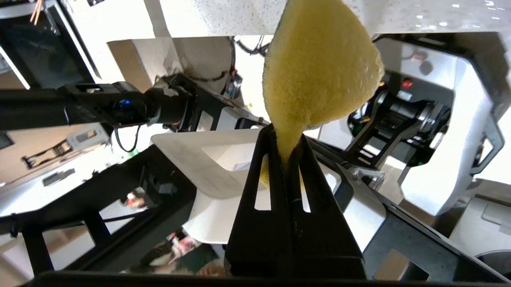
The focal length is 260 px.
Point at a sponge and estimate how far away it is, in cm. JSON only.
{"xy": [323, 66], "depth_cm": 10.6}
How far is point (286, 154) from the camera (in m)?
0.106
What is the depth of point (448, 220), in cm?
100.1
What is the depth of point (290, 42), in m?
0.105
